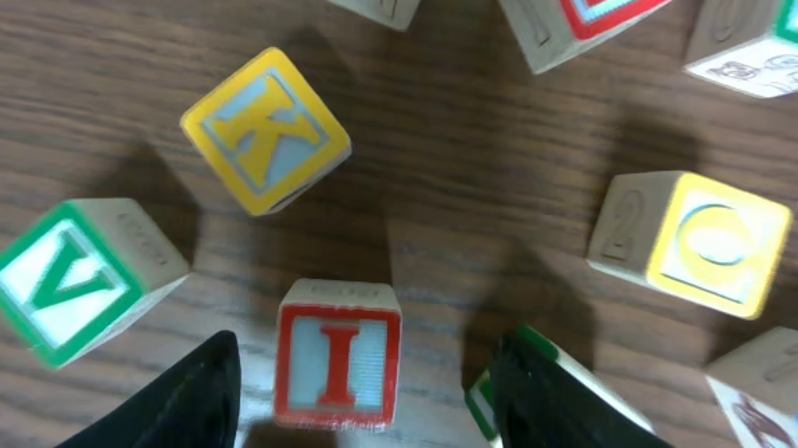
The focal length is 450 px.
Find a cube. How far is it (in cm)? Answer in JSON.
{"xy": [687, 239], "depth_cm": 11.0}
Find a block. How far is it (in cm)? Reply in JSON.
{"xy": [268, 136], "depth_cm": 10.7}
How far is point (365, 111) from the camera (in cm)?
13.9
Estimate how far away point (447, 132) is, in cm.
13.9
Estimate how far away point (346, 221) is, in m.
0.14
